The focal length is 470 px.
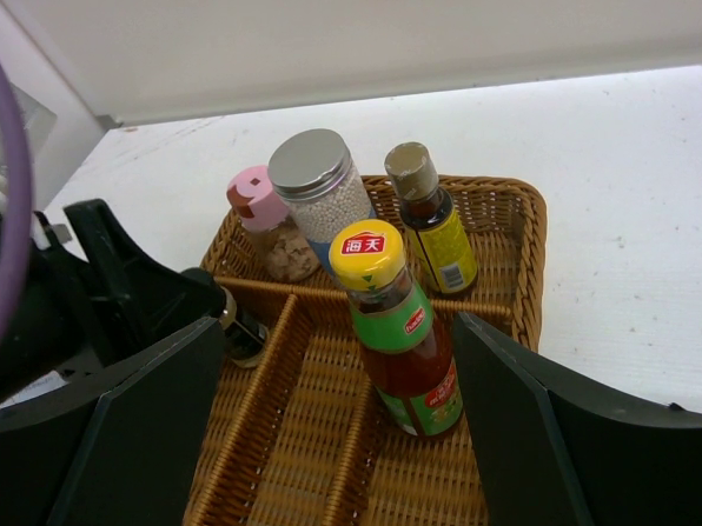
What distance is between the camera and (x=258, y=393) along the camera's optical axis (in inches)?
13.21

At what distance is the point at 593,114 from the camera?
1.597ft

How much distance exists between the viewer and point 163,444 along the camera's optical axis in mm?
103

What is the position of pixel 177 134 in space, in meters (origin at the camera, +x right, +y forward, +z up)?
(-0.270, 0.717, 0.199)

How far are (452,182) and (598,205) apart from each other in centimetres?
13.8

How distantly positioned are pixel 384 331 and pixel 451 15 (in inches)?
18.66

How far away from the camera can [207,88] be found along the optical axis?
2.422 feet

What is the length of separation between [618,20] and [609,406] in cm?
58.3

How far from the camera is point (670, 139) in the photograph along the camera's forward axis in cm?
43.8

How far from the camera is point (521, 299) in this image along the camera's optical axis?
0.315 metres

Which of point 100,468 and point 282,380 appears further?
point 282,380

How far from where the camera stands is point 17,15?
27.94 inches

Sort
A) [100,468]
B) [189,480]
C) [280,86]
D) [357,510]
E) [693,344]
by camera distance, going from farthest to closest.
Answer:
[280,86]
[693,344]
[357,510]
[189,480]
[100,468]

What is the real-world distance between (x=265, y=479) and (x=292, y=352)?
0.097m

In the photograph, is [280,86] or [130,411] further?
[280,86]

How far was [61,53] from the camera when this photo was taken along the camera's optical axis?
0.751 m

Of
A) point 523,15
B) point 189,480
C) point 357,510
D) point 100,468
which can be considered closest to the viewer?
point 100,468

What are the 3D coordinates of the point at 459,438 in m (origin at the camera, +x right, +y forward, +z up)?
(0.076, 0.321, -0.122)

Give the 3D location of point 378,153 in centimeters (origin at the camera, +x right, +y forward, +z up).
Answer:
(3.3, 54.8, 12.9)

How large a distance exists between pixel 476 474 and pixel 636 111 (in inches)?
15.75

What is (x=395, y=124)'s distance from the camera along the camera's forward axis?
0.574 meters

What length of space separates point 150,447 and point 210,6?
0.662 m

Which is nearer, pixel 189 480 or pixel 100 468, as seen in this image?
pixel 100 468
